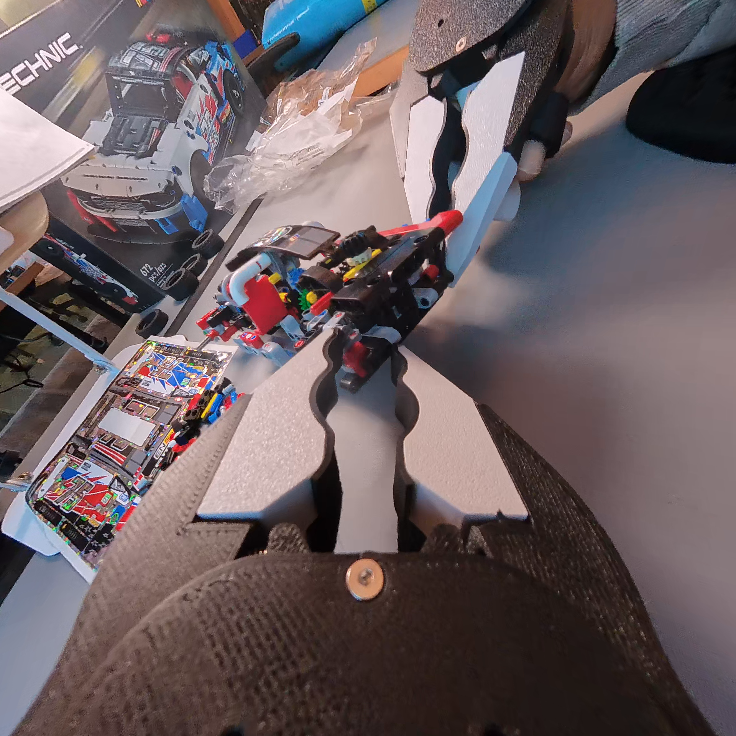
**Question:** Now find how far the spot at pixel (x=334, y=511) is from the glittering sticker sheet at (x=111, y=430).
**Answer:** 27.4 centimeters

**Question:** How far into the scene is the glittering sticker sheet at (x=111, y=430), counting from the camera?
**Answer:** 30.6 centimeters

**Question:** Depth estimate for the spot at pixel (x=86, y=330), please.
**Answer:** 282.0 centimeters

